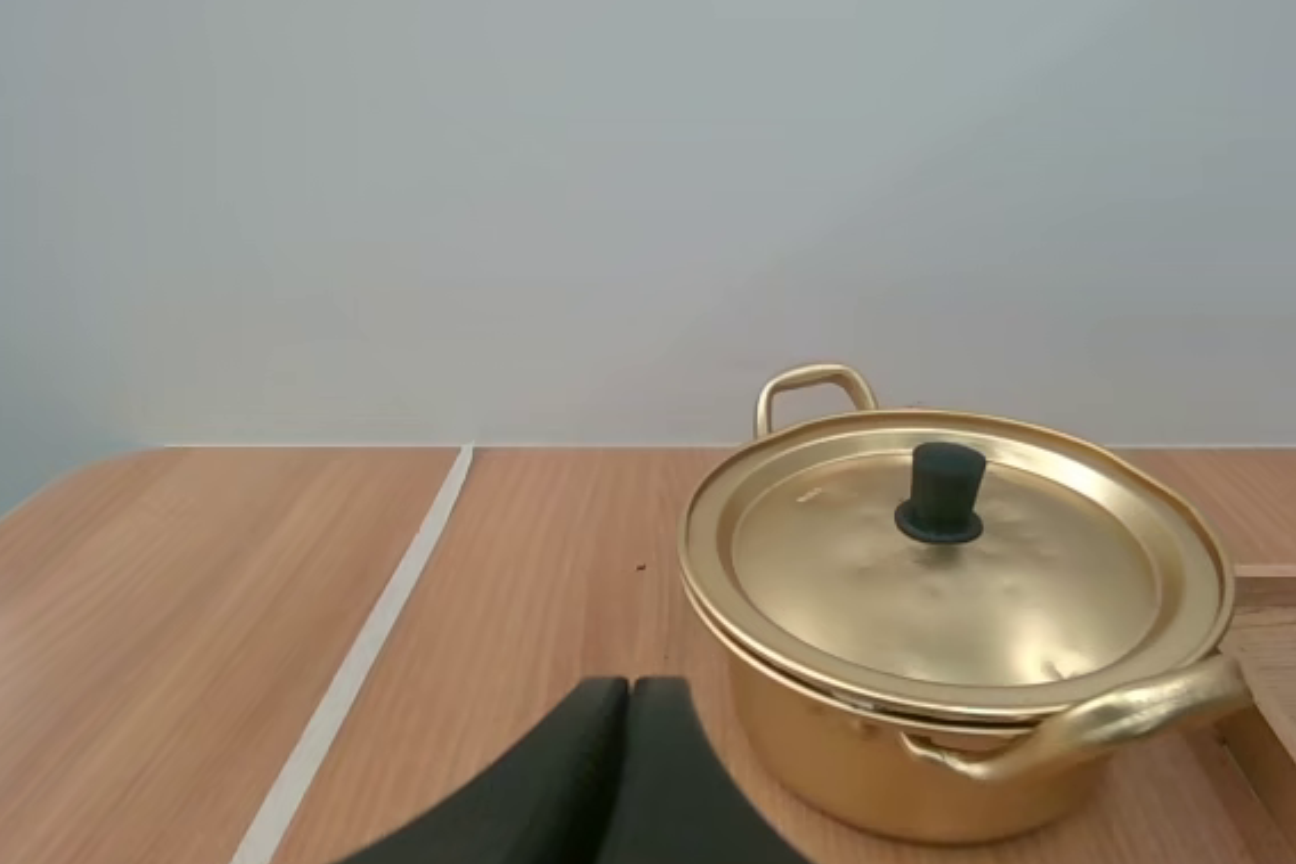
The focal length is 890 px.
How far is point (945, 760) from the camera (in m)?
0.225
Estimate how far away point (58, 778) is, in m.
0.293
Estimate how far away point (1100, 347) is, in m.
0.464
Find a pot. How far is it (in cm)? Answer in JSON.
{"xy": [895, 773], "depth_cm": 24.5}
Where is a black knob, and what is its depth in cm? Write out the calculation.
Position in the image: (945, 491)
Endpoints: (937, 544), (944, 444)
Apparent size = √((944 - 937)² + (544 - 444)²) = 100 px
True size ≈ 3.1 cm
Distance = focal length · true size / apparent size = 890 · 3.1 / 100 = 27.6 cm
